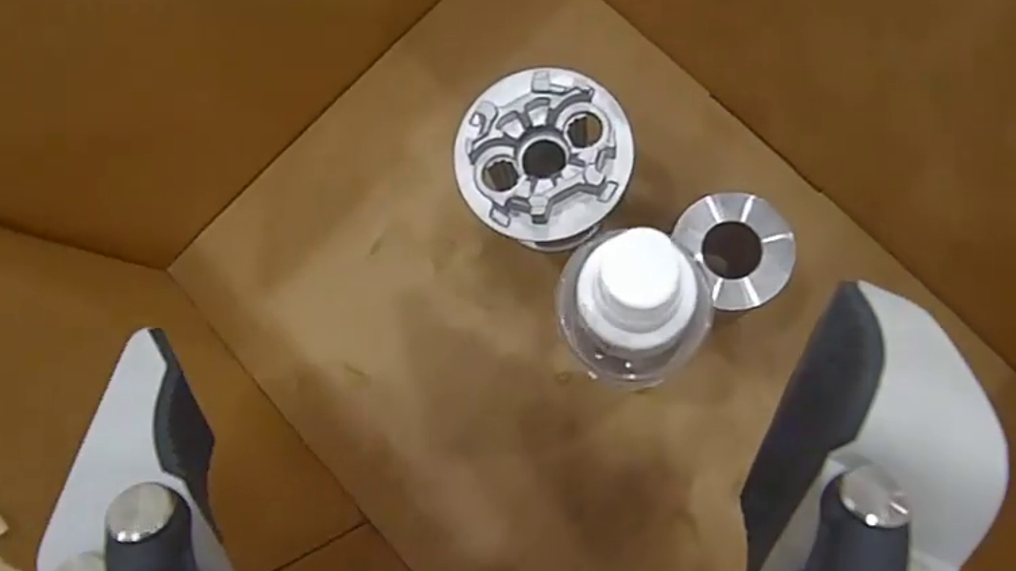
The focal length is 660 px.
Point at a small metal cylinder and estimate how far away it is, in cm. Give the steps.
Position in the image: (741, 240)
Opposite edges: (709, 196), (771, 298)
Span in the image = sqrt((771 - 709)**2 + (298 - 196)**2) = 119 px
Real span ~ 3.8 cm
Distance = focal length * real span / span in the image = 660 * 3.8 / 119 = 21.1 cm
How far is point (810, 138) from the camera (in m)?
0.238
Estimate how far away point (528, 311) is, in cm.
26.8
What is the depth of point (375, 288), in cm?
27.8
